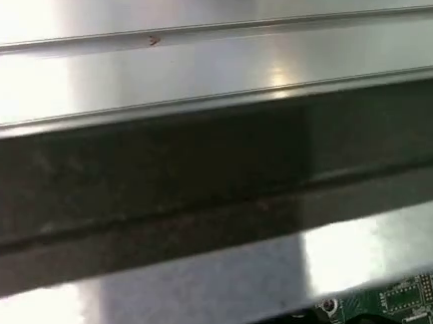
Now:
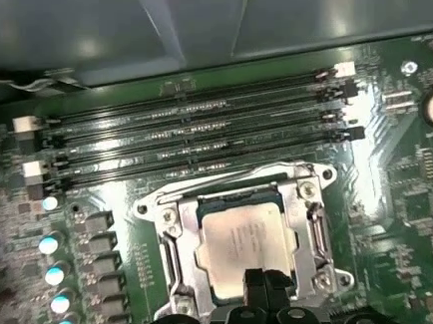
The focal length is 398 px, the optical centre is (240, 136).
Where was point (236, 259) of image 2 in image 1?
out of view
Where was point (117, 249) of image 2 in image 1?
out of view
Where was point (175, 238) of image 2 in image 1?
out of view
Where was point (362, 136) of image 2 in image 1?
hidden
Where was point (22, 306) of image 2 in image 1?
out of view
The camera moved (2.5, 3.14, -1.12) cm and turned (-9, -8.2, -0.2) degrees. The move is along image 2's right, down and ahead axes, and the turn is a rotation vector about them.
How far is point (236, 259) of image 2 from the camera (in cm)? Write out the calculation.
Match in image 1: out of view, so can't triangulate
Depth ≈ 19.2 cm
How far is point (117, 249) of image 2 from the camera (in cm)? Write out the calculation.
Match in image 1: out of view, so can't triangulate
Depth ≈ 19.5 cm
